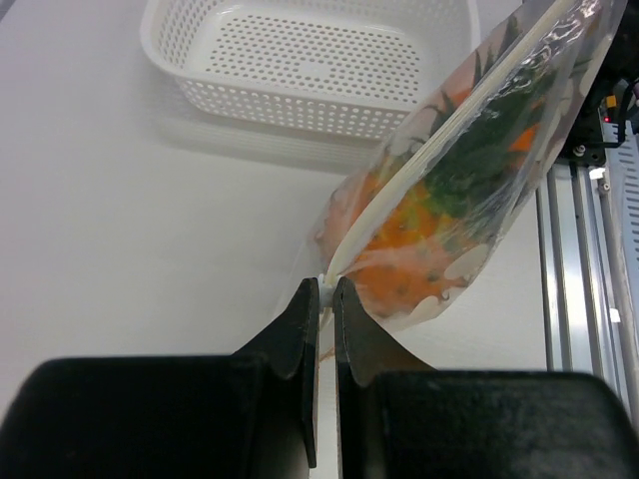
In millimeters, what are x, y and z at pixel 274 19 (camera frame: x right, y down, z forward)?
(-69, -302, 528)

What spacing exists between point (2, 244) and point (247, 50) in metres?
0.357

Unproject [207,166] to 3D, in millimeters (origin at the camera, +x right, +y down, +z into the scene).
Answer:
(-132, -83, 439)

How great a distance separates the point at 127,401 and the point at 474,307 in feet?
1.316

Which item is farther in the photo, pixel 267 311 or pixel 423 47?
pixel 423 47

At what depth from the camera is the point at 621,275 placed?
1.348ft

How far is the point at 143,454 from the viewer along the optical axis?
30mm

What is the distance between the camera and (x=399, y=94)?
491 mm

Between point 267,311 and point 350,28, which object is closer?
point 267,311

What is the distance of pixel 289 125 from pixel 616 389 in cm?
42.6

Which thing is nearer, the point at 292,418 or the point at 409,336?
the point at 292,418

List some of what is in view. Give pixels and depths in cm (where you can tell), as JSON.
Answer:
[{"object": "white table", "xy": [121, 221], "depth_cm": 40.7}, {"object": "fake food", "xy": [419, 225]}, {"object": "silver aluminium rail", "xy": [579, 259], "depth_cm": 41.9}, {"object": "white zip strip", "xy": [439, 140], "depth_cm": 14.8}, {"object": "white perforated plastic basket", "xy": [311, 100], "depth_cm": 37.9}]

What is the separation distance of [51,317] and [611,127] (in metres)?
0.668

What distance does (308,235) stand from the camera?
0.408 meters

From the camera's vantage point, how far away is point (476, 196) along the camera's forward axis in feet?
0.636

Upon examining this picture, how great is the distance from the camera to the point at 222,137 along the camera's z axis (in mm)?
454

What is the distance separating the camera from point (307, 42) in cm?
51.5

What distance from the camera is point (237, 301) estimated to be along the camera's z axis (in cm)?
38.1
